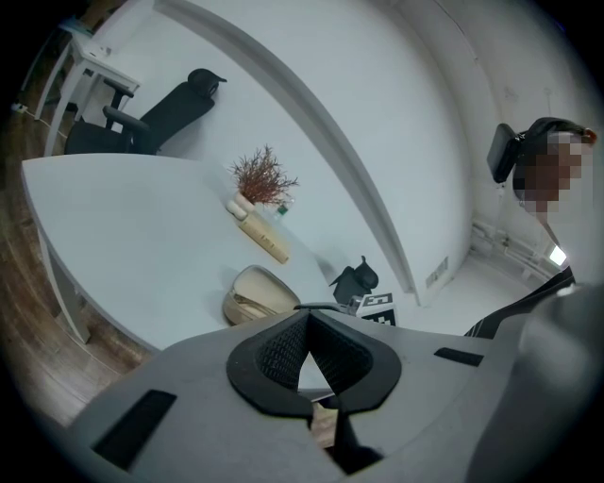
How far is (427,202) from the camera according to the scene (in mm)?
1144

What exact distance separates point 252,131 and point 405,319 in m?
3.556

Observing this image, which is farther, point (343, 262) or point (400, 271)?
point (400, 271)

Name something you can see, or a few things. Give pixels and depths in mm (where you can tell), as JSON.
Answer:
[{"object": "black office chair", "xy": [159, 117]}, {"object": "case", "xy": [258, 291], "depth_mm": 270}]

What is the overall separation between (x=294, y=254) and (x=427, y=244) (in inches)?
63.86

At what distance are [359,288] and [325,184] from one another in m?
0.873

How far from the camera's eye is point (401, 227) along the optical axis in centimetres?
118.3

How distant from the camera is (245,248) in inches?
16.21

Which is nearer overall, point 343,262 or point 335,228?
point 335,228

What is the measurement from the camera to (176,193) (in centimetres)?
27.7

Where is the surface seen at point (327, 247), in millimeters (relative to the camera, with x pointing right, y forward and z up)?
(208, 1261, -65)

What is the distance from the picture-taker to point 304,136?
854 millimetres

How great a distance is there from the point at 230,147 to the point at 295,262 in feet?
2.757

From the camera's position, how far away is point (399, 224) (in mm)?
1164

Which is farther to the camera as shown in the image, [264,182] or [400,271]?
[400,271]

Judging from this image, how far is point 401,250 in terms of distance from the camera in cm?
135.3

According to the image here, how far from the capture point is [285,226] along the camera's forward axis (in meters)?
1.080

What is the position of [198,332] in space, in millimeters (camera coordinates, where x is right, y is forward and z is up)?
(-140, 143, -122)
